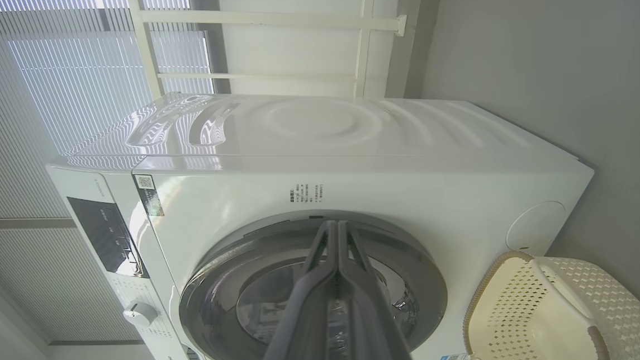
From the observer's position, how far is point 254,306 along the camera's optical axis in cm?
51.4

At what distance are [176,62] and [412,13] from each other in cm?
99.5

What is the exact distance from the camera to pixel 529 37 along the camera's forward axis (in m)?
0.597

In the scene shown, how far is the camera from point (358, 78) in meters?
1.268

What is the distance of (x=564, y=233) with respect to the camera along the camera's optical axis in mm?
483

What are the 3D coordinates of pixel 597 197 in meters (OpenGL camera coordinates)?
(0.463, -0.026, -0.428)

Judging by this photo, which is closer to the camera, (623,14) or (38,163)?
(623,14)

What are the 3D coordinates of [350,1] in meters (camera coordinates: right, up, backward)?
(0.120, 0.718, -1.168)

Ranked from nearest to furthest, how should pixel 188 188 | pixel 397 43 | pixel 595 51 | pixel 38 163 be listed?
pixel 188 188 < pixel 595 51 < pixel 397 43 < pixel 38 163

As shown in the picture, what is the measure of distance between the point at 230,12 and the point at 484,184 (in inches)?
45.47

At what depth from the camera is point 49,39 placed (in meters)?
1.196

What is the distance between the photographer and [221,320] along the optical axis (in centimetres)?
48.9

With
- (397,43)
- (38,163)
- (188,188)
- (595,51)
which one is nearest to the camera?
(188,188)

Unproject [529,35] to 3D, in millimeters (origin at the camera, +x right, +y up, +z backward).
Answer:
(453, 314, -595)

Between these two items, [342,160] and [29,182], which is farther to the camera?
[29,182]

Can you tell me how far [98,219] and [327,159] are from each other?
0.354 meters

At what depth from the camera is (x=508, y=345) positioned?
1.760 ft

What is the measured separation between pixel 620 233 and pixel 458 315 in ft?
1.072

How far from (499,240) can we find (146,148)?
606mm

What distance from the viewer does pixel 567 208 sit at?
1.455 ft

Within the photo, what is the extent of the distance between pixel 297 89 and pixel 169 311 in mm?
1065

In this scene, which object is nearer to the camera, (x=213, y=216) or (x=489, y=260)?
(x=213, y=216)

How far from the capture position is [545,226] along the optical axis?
1.506ft
